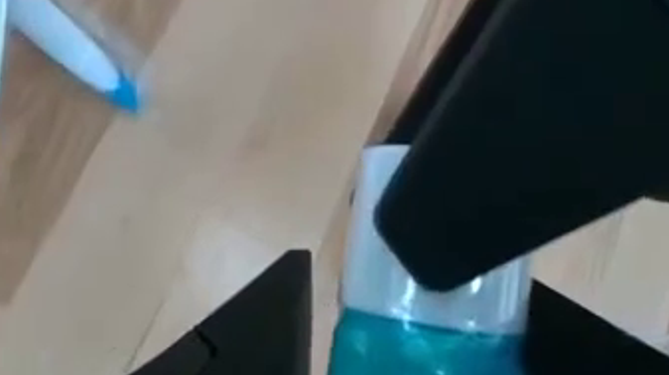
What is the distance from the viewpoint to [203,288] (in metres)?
0.226

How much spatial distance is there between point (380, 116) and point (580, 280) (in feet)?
0.392

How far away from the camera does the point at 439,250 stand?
6.8 cm

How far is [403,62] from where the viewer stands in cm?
26.7

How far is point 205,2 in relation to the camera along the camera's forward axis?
237 mm

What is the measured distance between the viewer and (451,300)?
0.075 meters

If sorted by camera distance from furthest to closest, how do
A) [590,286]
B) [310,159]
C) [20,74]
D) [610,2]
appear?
[590,286] → [310,159] → [20,74] → [610,2]

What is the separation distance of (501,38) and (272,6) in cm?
19.6

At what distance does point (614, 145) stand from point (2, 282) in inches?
7.68

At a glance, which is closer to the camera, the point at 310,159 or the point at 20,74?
the point at 20,74

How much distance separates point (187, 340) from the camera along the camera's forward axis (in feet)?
0.241

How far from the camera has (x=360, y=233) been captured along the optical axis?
0.260 feet

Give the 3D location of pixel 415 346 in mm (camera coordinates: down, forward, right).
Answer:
(18, 75, 9)

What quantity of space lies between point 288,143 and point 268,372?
0.179 meters

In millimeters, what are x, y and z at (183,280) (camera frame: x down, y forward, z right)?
(32, 224, -52)

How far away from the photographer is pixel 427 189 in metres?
0.067

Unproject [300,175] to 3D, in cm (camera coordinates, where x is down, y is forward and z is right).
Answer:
(-0.5, 24.4, -1.3)

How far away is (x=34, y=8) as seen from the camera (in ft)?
0.673

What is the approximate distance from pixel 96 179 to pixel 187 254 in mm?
40

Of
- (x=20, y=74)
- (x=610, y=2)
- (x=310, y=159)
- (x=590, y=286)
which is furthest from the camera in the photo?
(x=590, y=286)

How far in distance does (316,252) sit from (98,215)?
0.079 metres

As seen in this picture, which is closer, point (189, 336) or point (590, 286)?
point (189, 336)

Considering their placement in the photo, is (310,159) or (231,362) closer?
(231,362)
